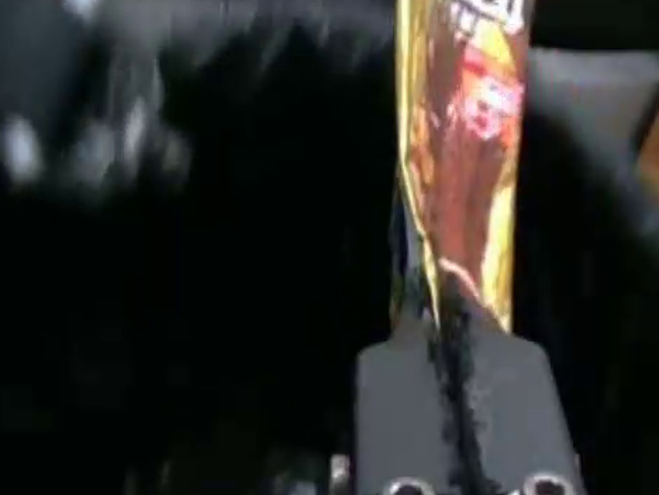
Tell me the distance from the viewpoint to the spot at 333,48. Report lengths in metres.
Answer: It's about 0.249m away.
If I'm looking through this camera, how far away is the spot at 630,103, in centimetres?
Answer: It's about 109.2cm away.
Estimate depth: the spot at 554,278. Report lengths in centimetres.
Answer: 26.8cm from the camera.
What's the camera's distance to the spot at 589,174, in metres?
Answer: Somewhere near 0.258m.
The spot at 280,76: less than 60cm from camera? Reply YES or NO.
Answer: YES
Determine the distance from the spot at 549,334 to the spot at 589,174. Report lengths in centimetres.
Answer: Roughly 5.0cm in a straight line.
